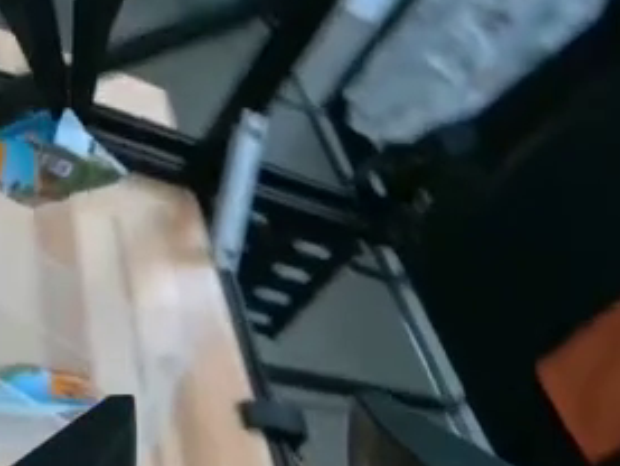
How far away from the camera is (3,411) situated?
43.6 centimetres

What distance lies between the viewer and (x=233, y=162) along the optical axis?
0.715 metres

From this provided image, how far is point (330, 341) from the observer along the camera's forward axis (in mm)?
2307

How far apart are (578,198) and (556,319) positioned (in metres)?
0.366

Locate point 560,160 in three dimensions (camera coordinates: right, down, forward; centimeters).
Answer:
(74.9, -21.3, 241.5)

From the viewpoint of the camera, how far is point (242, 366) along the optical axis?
0.612 meters

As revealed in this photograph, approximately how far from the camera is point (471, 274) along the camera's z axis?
257.7 centimetres

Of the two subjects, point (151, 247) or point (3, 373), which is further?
point (151, 247)

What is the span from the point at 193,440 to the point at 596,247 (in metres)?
1.930

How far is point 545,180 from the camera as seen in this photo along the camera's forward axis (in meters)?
2.439

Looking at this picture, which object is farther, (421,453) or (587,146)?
(587,146)

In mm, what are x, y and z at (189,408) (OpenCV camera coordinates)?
(-92, 134, 539)

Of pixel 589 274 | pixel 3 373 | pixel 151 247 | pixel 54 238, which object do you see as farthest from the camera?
pixel 589 274

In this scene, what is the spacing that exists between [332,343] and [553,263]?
2.297ft

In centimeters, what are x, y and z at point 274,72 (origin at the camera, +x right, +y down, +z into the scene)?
(-3.7, -14.7, 69.6)

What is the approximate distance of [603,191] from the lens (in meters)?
2.276

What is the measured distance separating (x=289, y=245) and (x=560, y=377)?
157.3 cm

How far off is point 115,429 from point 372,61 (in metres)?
3.272

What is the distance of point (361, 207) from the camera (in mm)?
902

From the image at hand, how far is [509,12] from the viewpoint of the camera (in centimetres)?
277.9

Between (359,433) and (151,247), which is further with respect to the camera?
(151,247)

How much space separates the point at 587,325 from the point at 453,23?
4.385ft

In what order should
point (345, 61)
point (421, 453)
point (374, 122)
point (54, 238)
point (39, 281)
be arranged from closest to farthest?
point (421, 453) → point (39, 281) → point (54, 238) → point (374, 122) → point (345, 61)
